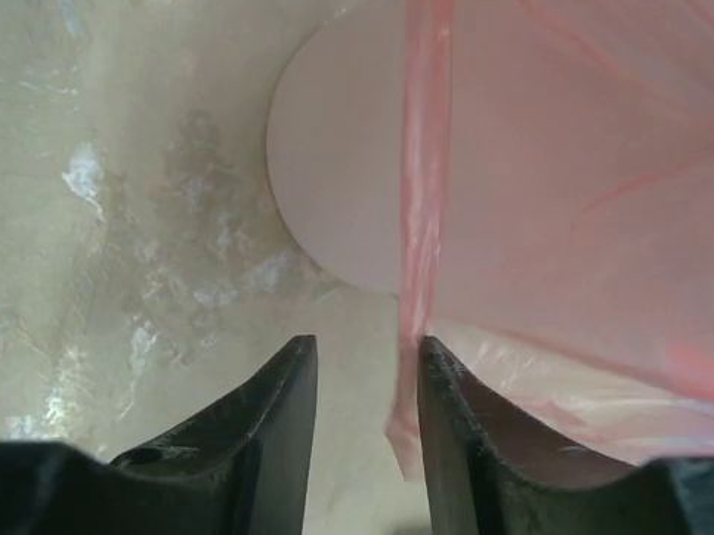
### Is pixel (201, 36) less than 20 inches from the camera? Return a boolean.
True

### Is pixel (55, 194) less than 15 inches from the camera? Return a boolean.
True

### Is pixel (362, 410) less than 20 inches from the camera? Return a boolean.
True

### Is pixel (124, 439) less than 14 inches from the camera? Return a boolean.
True

